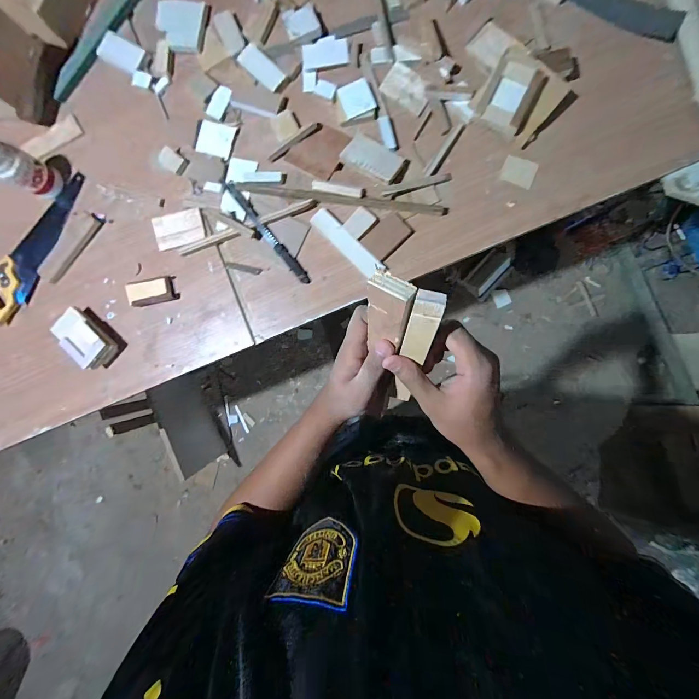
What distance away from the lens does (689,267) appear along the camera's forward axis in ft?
4.233

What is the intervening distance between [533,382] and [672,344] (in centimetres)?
52.5

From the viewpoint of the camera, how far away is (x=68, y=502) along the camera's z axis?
146.3cm

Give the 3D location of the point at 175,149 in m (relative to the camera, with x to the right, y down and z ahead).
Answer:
(-0.410, -0.470, 0.741)

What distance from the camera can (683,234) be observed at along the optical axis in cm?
126.4

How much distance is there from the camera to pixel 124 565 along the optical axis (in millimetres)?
1536

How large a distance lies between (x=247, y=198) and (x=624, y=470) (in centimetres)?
169.9

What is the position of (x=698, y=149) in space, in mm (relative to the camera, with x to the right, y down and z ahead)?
(725, -416, 655)

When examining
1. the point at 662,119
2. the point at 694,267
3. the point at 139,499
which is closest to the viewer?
the point at 662,119

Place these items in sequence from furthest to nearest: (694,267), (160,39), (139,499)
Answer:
(139,499), (694,267), (160,39)

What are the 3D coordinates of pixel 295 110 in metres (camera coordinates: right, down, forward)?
(-0.125, -0.553, 0.728)

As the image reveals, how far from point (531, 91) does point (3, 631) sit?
9.277 feet

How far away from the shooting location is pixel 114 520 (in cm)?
151.4

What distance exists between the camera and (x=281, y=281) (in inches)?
28.88

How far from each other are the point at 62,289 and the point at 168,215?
0.324 metres

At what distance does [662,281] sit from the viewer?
1354 millimetres

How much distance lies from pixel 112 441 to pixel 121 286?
110.5cm

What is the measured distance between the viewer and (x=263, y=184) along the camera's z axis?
0.728m

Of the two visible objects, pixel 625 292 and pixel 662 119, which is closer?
pixel 662 119

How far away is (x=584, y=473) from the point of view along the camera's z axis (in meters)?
1.326

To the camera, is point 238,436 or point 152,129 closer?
point 152,129

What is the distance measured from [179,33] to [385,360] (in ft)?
3.258
